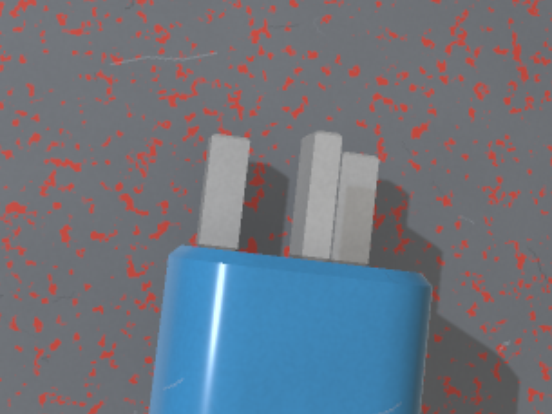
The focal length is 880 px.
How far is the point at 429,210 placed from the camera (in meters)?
0.16

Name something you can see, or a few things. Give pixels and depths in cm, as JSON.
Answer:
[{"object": "plug", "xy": [288, 346], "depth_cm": 11.8}]

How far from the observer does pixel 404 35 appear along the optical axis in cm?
15.9

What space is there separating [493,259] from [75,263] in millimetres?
74

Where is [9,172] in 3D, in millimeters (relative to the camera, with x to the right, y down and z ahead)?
(-44, -6, 143)

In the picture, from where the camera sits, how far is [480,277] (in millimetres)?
160

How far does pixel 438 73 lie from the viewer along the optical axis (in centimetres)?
16.0

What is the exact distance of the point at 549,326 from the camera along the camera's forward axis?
0.535 feet

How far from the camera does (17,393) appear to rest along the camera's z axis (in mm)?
142

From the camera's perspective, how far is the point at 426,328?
0.13 meters

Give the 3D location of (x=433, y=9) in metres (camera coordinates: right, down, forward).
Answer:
(0.029, -0.036, 0.160)

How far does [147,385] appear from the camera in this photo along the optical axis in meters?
0.15
